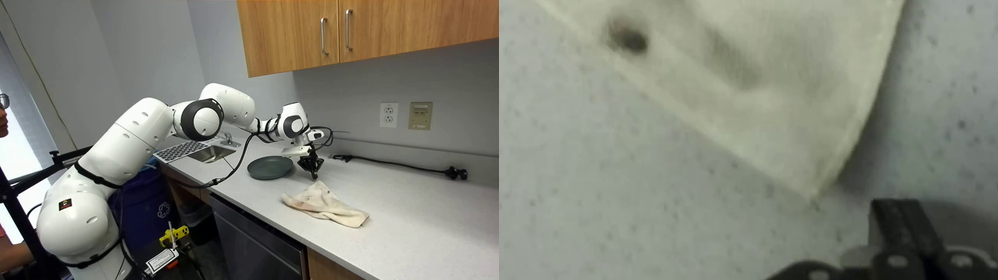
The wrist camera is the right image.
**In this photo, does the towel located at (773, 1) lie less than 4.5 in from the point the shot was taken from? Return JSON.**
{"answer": false}

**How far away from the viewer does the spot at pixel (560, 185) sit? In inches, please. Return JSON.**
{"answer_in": 8.6}

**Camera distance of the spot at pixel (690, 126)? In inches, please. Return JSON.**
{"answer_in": 7.6}

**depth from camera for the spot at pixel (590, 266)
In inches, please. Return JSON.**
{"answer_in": 9.0}

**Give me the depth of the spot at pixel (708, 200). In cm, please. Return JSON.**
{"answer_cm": 20.2}

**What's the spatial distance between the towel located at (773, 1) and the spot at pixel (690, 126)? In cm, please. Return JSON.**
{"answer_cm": 5.2}

